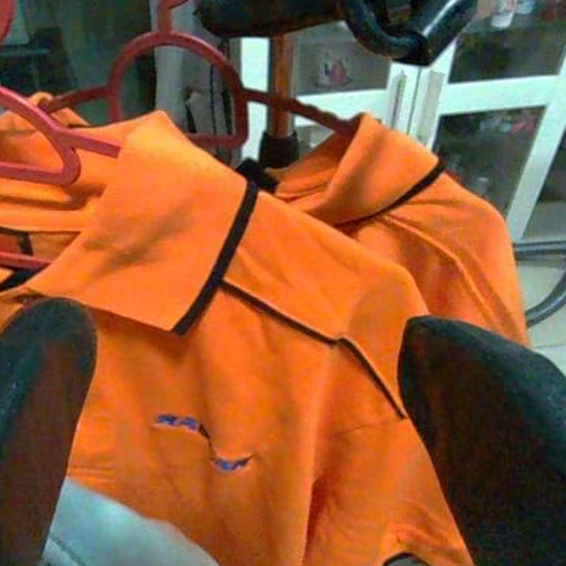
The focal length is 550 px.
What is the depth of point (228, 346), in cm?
24.3
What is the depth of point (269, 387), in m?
0.250
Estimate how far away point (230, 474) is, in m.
0.278
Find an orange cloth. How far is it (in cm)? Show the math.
Position in the image: (446, 235)
Opposite edges: (318, 147), (522, 301)
Apparent size = sqrt((522 - 318)^2 + (301 - 147)^2) = 256 px
Actual size: about 13.2 cm
Depth = focal length * actual size / apparent size = 550 * 13.2 / 256 = 28.4 cm
